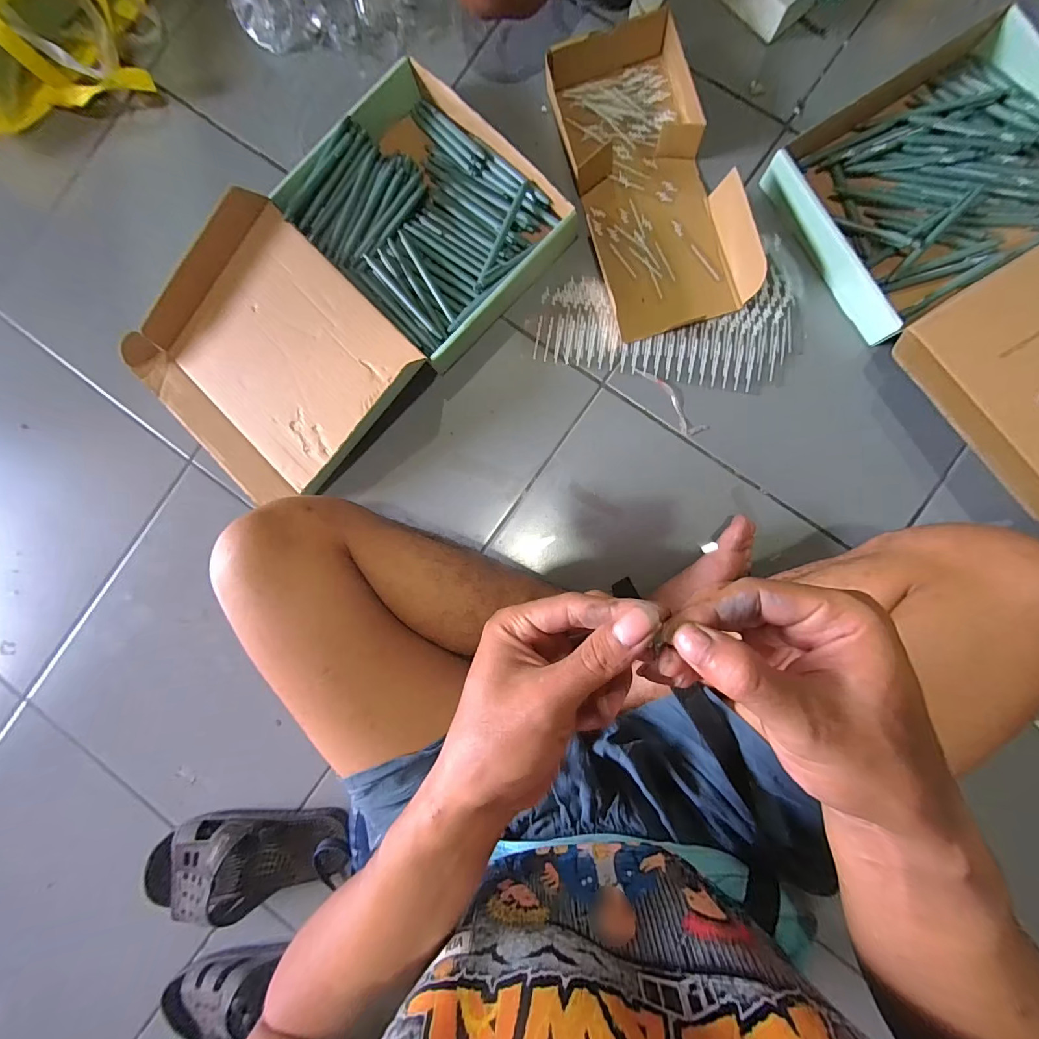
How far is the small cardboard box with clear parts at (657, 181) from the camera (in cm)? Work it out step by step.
Edges: (608, 29), (701, 321)
True span: about 38.6 cm
Apparent span = sqrt((701 - 608)^2 + (321 - 29)^2) = 306 px
Focal length: about 440 px
Depth = focal length * true span / apparent span = 440 * 38.6 / 306 = 55.5 cm
